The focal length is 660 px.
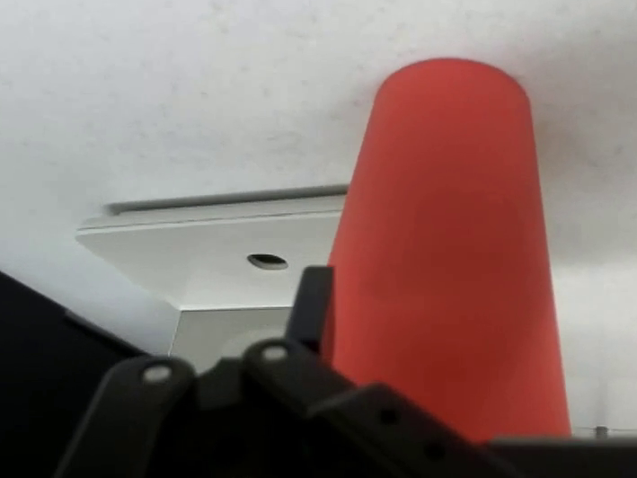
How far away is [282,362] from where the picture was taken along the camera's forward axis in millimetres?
113

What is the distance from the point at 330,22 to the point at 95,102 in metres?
0.116

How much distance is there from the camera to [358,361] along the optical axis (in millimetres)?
161

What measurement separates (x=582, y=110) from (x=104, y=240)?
23.6 cm

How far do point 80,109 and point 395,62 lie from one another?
13.9 cm

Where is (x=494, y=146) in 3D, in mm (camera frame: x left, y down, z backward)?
(-53, -28, -194)

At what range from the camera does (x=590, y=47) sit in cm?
20.2

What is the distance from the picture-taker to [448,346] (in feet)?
0.512

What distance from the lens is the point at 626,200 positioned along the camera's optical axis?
27.5 centimetres

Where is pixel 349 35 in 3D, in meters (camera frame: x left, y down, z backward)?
(-0.011, -0.068, -0.219)

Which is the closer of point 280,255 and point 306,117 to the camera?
point 306,117

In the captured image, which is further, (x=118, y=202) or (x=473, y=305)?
(x=118, y=202)

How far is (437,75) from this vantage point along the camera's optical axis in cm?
21.3

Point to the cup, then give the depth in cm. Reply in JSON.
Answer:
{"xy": [446, 252], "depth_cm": 17.1}

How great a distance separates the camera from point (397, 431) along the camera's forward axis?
8.8 cm

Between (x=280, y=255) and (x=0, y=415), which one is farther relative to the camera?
(x=0, y=415)

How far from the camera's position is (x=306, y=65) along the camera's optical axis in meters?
0.235

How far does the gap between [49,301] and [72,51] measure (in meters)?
0.299
